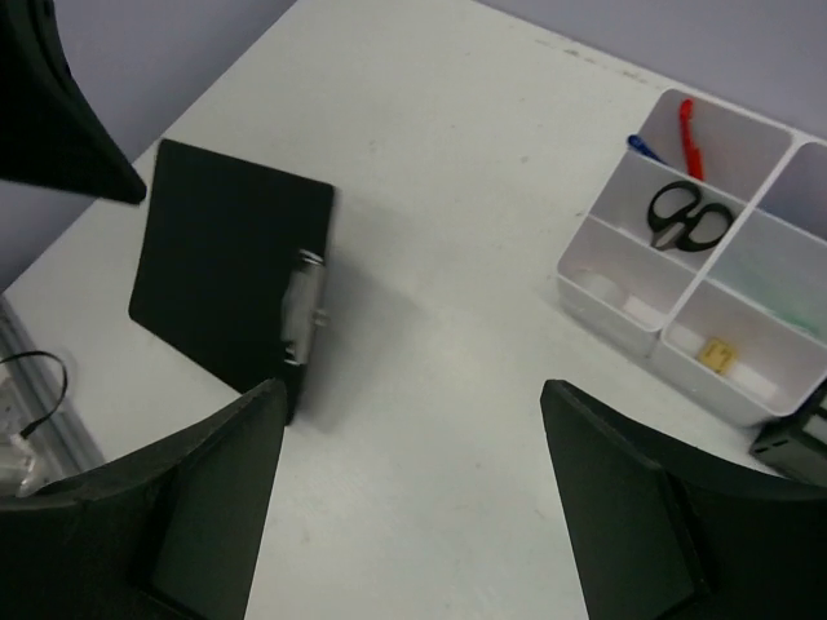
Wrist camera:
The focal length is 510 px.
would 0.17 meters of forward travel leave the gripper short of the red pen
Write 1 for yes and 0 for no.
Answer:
1
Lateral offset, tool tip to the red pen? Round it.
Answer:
0.21 meters right
